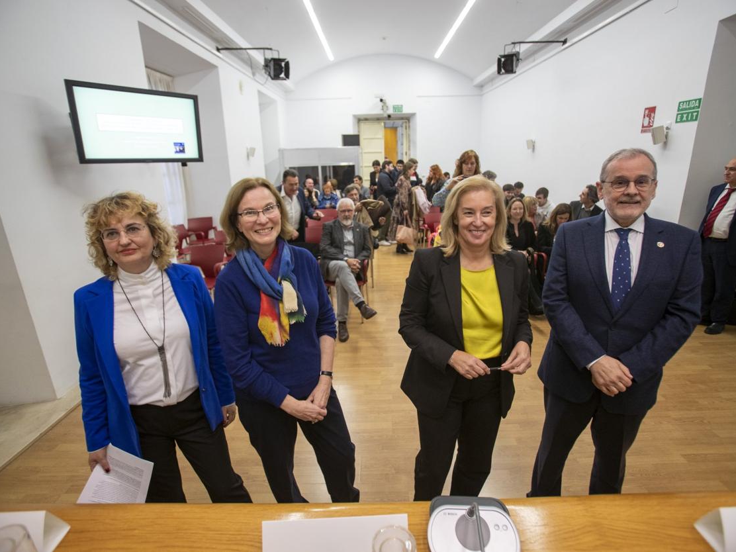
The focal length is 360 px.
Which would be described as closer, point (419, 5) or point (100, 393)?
point (100, 393)

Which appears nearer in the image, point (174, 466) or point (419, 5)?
point (174, 466)

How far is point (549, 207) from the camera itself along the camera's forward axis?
623cm

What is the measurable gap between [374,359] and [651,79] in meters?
5.13

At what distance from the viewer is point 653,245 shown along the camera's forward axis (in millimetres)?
1402

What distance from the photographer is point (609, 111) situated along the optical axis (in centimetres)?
558

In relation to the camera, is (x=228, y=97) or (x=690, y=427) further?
(x=228, y=97)

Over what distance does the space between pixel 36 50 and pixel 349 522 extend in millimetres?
4034

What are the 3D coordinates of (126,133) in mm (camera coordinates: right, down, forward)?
(-2391, -1417, 3626)

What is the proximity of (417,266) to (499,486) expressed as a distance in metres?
1.50

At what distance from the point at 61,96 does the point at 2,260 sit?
4.89ft

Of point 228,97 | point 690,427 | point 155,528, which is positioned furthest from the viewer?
point 228,97

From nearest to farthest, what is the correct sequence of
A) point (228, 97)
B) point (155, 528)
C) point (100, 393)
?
point (155, 528), point (100, 393), point (228, 97)

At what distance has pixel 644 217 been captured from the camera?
57.5 inches

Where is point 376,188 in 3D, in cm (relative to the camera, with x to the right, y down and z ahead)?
(23, -213, 881)

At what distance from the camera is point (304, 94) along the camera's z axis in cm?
1205

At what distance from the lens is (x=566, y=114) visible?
688 cm

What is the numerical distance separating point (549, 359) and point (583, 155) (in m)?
6.07

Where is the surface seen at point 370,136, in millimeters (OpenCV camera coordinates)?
(102, -5003, 12891)

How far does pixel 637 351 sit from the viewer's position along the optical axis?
1422mm

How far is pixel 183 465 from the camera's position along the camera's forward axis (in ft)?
7.83

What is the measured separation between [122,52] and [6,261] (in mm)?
2710

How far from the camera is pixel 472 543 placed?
2.53ft
